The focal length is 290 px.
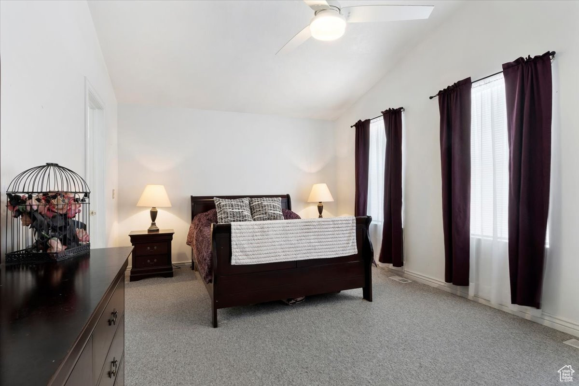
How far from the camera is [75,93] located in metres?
2.10

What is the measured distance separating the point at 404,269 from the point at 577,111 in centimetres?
235

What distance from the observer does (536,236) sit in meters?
2.29

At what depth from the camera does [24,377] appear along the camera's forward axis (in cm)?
41

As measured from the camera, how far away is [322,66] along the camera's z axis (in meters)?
3.71

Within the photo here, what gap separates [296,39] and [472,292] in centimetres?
288

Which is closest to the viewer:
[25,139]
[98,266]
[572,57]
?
[98,266]

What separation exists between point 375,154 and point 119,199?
3.71 metres

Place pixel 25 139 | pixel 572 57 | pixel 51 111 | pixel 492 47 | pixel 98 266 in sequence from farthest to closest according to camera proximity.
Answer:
pixel 492 47 → pixel 572 57 → pixel 51 111 → pixel 25 139 → pixel 98 266

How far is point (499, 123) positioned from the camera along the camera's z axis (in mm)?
2656

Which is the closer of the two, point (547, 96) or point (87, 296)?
point (87, 296)

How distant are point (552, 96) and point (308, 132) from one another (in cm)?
338

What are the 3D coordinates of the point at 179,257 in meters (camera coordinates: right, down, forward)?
(-1.65, 0.98, 4.36)

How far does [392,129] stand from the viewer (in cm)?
382

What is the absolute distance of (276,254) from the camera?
8.17 feet

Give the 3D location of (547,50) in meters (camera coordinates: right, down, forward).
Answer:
(2.06, -1.13, 2.30)

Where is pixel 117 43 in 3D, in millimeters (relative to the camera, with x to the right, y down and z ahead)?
(-1778, -1544, 2982)

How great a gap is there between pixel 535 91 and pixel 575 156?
58 centimetres

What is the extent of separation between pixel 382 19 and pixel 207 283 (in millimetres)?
2557

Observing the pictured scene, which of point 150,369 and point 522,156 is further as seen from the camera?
point 522,156

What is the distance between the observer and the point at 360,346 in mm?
1997

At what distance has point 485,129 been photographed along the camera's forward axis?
9.14 ft
